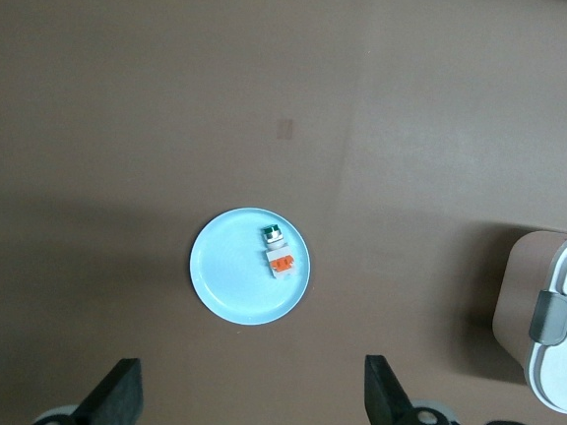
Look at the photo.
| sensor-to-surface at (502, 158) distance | 23.0 inches. |
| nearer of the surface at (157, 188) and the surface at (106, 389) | The surface at (106, 389). |
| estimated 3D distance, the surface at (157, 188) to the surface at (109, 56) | 8.1 inches. |
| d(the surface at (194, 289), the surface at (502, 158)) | 20.4 inches. |
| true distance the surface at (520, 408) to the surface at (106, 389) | 28.6 inches. |
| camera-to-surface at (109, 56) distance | 22.2 inches. |
